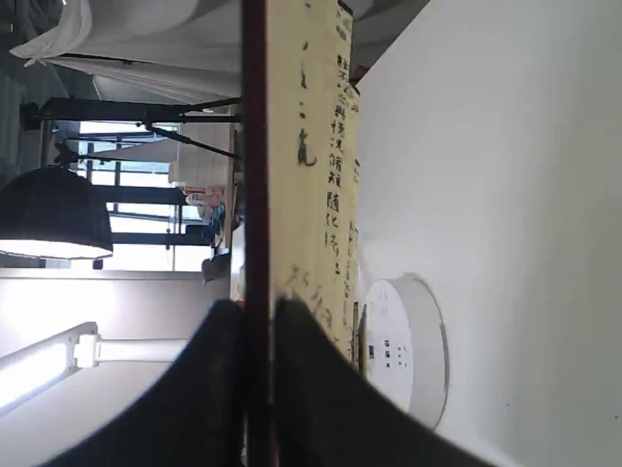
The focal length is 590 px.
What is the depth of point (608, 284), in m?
0.326
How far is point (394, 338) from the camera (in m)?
0.537
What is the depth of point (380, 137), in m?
0.707
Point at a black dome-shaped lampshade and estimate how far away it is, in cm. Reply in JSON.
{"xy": [46, 215], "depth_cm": 340.9}
